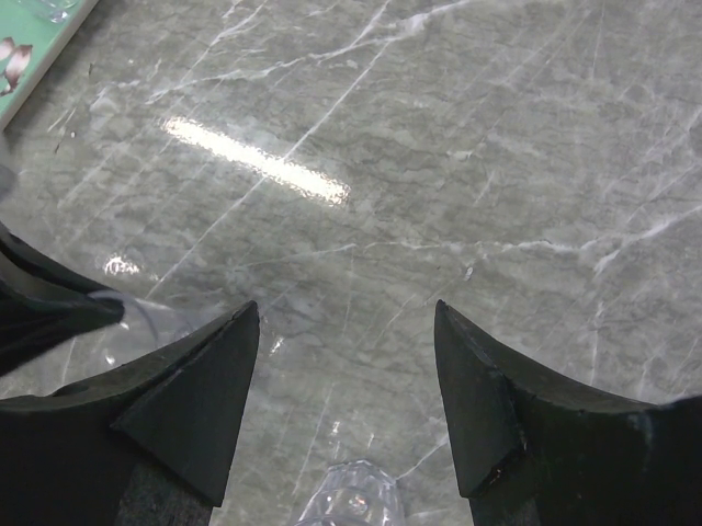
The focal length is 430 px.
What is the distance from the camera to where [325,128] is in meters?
0.319

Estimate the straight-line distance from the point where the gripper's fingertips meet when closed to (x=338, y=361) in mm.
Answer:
172

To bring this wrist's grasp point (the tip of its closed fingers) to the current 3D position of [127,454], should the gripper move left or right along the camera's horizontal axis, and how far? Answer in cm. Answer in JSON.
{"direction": "left", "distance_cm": 3.1}

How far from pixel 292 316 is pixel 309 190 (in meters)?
0.094

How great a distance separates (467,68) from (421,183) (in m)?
0.089

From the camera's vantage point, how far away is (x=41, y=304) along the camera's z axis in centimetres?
20.8

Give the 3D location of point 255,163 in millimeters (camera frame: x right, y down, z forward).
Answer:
(-79, -73, 325)

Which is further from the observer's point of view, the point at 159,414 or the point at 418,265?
the point at 418,265

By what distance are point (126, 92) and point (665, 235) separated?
1.351 feet

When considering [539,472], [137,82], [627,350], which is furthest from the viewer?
[137,82]

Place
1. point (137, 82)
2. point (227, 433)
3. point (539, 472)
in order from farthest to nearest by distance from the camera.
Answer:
1. point (137, 82)
2. point (227, 433)
3. point (539, 472)

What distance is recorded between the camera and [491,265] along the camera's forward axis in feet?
0.989

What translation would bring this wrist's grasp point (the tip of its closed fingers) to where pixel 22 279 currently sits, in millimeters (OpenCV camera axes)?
(-145, -10, 42)

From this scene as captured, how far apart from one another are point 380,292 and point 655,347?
18.9 centimetres

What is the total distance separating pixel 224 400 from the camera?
11.2cm

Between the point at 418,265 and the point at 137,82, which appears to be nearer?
the point at 418,265

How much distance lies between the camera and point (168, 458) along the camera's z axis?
0.264 ft

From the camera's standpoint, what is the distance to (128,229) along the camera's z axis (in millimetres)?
336

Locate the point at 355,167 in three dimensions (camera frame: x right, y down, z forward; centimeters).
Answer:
(-0.2, -6.8, 31.5)

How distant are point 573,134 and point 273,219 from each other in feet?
0.726

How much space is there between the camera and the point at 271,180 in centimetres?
32.3

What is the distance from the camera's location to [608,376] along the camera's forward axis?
0.290 metres

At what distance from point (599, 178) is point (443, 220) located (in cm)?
11.0

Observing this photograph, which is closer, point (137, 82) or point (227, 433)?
point (227, 433)

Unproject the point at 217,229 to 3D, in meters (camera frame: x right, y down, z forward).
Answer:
(-0.107, -0.024, 0.327)

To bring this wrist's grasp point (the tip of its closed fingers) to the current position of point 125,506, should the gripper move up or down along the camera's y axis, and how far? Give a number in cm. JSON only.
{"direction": "down", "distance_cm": 2.3}

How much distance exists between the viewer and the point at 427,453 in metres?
0.303
